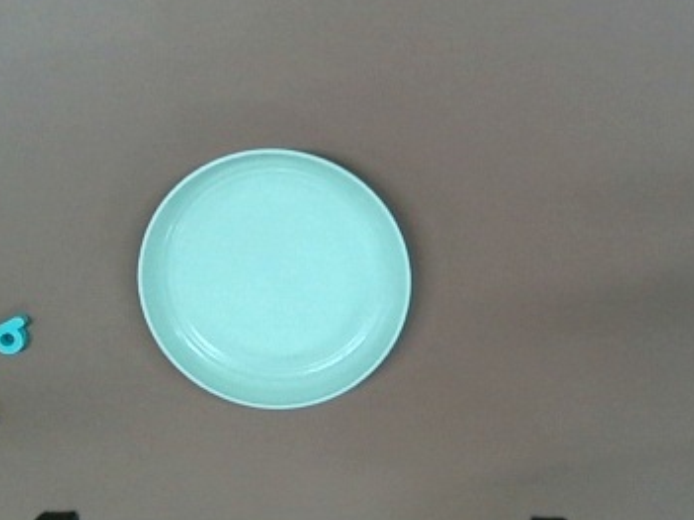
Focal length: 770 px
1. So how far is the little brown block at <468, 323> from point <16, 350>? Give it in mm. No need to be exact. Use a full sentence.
This photo doesn't show any little brown block.
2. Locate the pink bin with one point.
I can't tell, because I don't see any pink bin.
